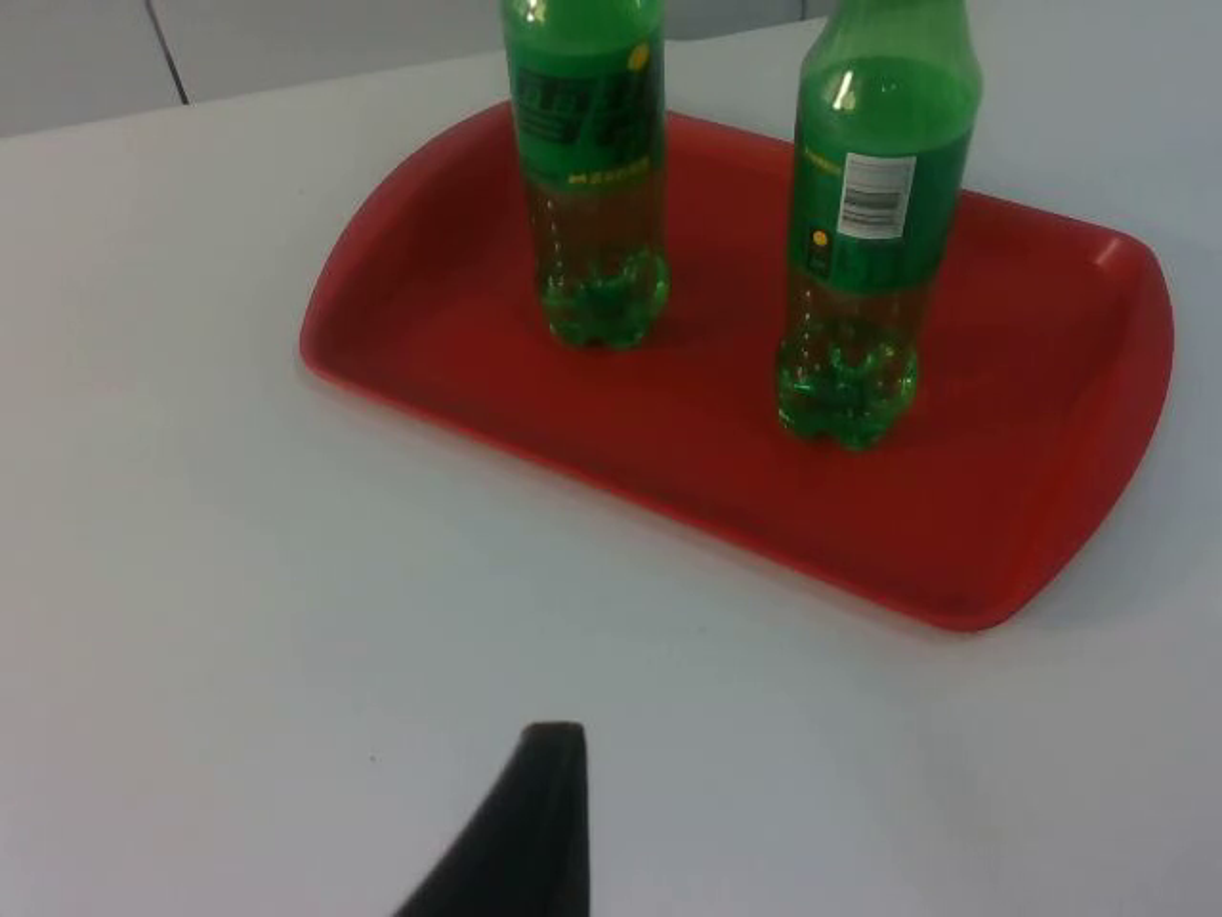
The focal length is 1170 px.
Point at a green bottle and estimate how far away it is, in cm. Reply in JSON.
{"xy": [888, 100], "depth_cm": 38.3}
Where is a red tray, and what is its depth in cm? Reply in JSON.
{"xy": [948, 524], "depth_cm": 48.4}
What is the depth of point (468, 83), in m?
0.71
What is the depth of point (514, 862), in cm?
8.8
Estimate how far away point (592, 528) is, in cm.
49.1
